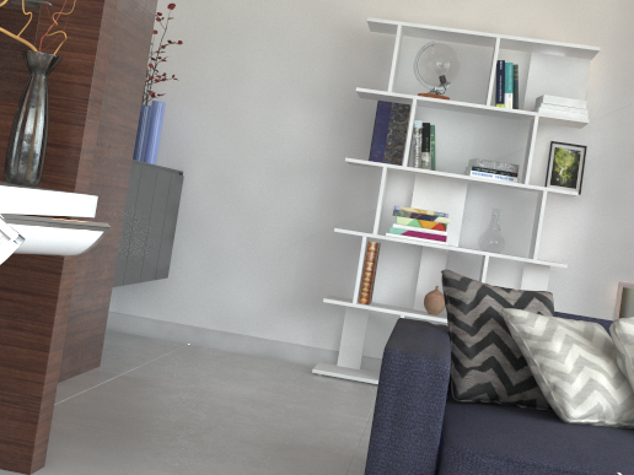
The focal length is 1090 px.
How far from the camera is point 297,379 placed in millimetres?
5236

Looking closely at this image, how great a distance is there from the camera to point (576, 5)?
5.62m

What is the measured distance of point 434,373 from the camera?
8.95 ft

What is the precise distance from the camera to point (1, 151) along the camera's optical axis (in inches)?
114

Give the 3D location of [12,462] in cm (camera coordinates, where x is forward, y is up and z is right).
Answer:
(289, -60, -81)

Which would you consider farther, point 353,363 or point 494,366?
point 353,363

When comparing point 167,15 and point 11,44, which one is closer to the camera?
point 11,44

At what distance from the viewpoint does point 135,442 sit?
3.45 metres

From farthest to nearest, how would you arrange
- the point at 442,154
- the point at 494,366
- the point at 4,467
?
the point at 442,154 → the point at 494,366 → the point at 4,467

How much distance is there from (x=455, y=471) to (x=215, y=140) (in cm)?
345

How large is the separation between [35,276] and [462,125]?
3.27m

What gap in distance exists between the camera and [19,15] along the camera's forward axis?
4.18 meters

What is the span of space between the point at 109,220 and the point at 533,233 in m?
2.21

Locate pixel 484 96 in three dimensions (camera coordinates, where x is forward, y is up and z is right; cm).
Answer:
(568, 74, 88)

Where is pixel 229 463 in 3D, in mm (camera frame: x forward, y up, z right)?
(3375, -696, -272)

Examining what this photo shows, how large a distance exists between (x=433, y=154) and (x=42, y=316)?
299 cm

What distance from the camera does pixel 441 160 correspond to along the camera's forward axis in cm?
570

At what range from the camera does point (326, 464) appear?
357 cm

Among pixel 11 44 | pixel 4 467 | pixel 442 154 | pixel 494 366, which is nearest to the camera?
pixel 4 467

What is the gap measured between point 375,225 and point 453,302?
2066 millimetres

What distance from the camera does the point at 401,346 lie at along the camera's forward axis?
2.80 meters

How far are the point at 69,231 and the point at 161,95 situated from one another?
137 inches

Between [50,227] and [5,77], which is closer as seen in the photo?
[50,227]
